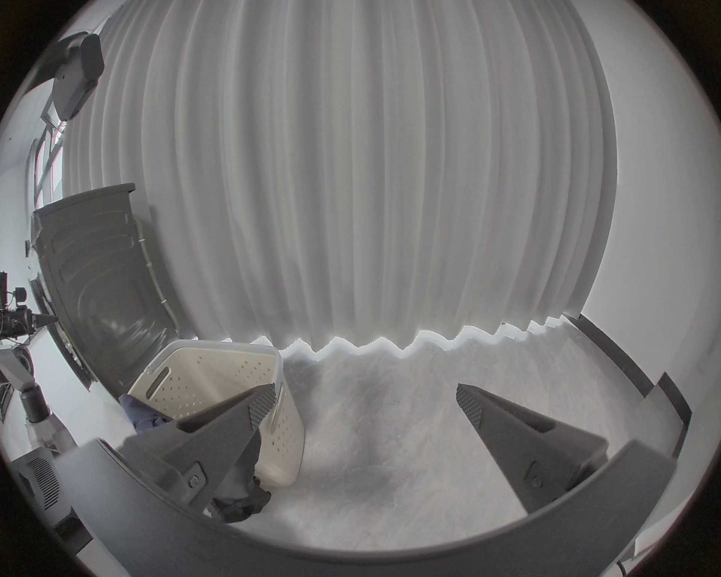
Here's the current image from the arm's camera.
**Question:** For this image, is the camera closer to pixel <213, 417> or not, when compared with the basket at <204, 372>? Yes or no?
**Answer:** yes

